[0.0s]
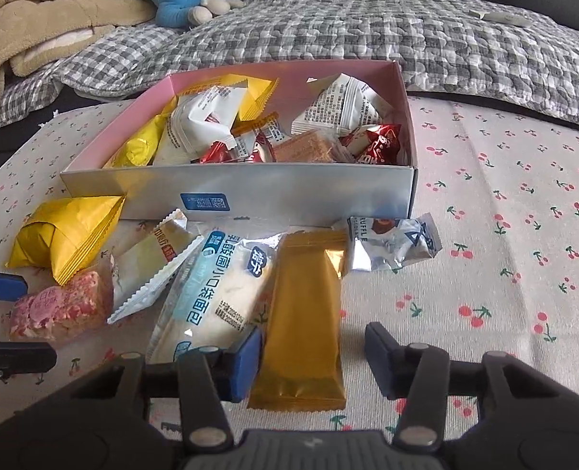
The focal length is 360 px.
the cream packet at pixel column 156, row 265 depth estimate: 18.2 centimeters
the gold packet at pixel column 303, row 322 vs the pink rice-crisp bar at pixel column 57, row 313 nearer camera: the gold packet
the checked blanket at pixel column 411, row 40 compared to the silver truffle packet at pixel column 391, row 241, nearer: the silver truffle packet
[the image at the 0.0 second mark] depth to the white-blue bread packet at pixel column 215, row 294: 16.1 centimeters
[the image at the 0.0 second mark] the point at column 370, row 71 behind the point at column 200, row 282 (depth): 15.6 centimeters
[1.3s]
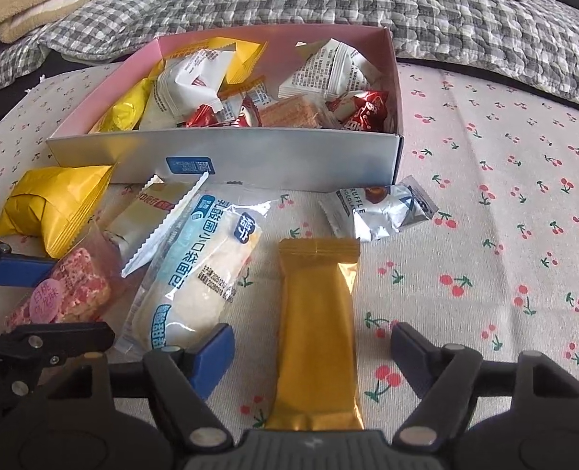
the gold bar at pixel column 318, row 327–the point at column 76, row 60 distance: 54.6 centimeters
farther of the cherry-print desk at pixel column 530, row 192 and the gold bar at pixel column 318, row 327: the cherry-print desk
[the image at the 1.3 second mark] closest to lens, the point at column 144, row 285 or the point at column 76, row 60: the point at column 144, row 285
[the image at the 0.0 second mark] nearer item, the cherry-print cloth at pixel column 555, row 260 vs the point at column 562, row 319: the point at column 562, row 319
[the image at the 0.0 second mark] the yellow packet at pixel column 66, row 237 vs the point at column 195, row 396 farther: the yellow packet at pixel column 66, row 237
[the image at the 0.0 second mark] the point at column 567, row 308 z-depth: 15.2 centimeters
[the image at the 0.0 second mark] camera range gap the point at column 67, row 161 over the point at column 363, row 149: 12.8 centimeters
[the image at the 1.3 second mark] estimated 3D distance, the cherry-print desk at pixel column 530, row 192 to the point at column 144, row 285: 25.0 centimeters
